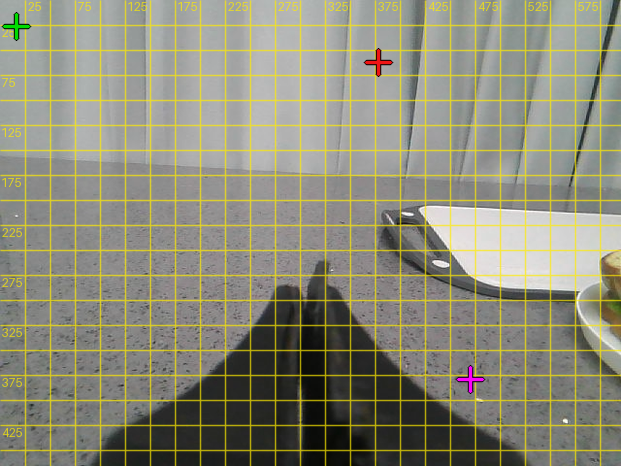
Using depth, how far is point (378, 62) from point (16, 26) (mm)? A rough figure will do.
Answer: 540
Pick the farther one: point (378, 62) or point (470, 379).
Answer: point (378, 62)
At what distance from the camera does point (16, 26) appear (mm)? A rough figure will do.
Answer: 706
